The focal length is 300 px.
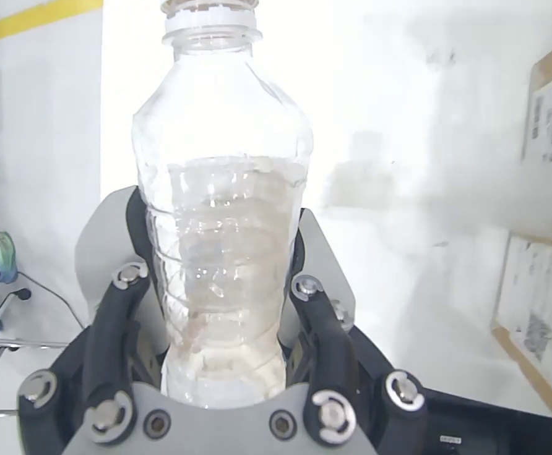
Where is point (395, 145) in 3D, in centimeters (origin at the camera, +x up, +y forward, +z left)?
(7.8, 29.7, -11.3)

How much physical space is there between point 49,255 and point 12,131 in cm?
66.0

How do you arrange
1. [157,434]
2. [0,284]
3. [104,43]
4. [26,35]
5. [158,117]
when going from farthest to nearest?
[0,284] > [26,35] > [104,43] > [158,117] > [157,434]

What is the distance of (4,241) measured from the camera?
127.8 centimetres

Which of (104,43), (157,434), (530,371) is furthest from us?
(104,43)

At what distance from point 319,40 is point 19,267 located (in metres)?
1.792

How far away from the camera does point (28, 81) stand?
1.163 metres

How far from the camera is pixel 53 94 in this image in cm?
113.3

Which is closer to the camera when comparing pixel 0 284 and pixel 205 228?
pixel 205 228

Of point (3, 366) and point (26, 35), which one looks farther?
point (3, 366)

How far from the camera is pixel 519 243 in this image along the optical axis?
0.271 metres

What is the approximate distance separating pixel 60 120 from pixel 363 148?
1.398 m

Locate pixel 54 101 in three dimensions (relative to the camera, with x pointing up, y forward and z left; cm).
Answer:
(57.2, 113.8, 98.8)

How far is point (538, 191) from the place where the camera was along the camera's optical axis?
0.836 ft

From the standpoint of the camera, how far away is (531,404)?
303mm

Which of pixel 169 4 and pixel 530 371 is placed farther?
pixel 530 371

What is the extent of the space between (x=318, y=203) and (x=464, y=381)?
22.6cm

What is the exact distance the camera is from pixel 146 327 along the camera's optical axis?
83 millimetres

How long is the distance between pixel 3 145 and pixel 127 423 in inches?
74.26

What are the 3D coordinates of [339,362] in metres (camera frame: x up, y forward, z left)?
(-0.032, 0.074, -0.015)

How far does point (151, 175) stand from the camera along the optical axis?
8.2 centimetres

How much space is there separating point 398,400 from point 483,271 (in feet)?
0.900

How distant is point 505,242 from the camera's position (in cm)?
28.8
